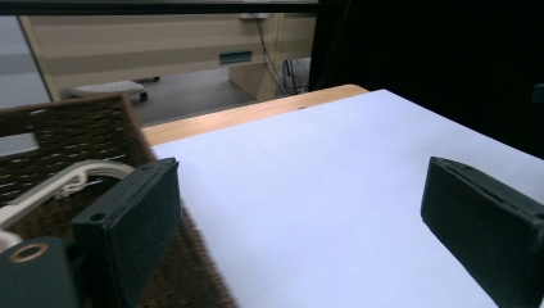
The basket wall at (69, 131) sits 11.8 inches from the camera.
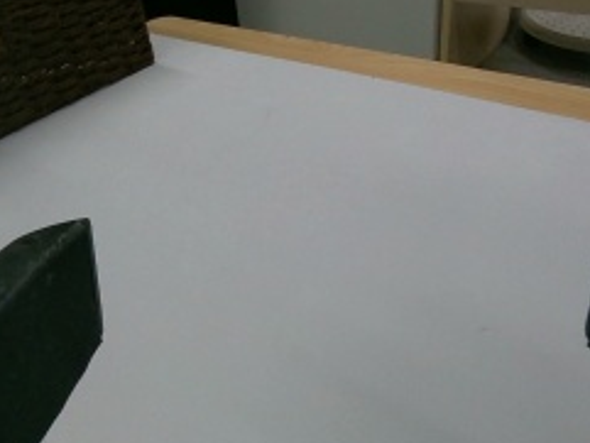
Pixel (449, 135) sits 15.5 inches from the camera.
